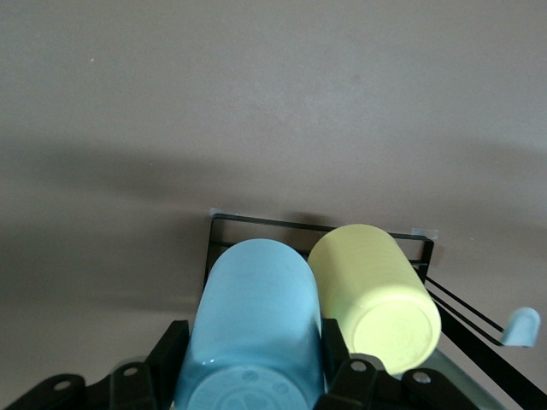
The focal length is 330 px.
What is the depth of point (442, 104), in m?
0.328
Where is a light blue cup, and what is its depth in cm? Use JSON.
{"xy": [253, 358], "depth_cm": 12.0}
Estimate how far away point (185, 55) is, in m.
0.282
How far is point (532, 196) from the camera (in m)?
0.369
